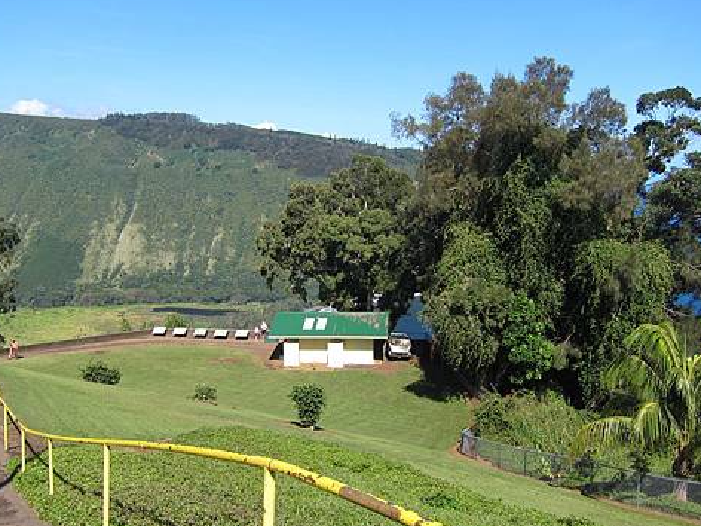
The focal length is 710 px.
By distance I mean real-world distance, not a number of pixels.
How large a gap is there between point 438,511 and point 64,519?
21.0 feet

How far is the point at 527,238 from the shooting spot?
1482 inches

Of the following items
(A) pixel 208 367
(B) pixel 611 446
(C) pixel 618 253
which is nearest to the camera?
(B) pixel 611 446

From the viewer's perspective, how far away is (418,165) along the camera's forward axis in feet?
152

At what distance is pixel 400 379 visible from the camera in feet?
143

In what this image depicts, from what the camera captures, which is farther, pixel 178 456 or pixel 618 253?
pixel 618 253

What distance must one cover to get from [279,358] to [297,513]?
38.5m

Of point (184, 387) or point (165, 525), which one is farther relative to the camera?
point (184, 387)

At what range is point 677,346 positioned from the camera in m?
21.2

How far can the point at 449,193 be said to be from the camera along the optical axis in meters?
41.8

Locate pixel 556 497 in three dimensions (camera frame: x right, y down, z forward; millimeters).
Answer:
(5676, 6443, 19693)

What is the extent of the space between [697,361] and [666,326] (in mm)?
1641

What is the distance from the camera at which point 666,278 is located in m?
35.4

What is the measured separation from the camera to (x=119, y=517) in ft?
28.1

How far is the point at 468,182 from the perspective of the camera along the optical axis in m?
41.0

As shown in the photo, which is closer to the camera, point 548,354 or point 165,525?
point 165,525

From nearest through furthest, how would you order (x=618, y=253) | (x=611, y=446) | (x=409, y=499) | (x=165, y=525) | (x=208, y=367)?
1. (x=165, y=525)
2. (x=409, y=499)
3. (x=611, y=446)
4. (x=618, y=253)
5. (x=208, y=367)

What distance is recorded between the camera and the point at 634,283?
3462cm

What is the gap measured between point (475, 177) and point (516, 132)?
12.4 ft

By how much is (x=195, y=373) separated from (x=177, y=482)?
33.3m

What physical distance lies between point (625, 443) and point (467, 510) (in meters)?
8.96

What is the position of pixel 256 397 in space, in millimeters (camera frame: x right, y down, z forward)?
(-5135, 7317, 38879)

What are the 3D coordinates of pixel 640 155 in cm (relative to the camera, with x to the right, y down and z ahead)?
(1547, -574, 3743)
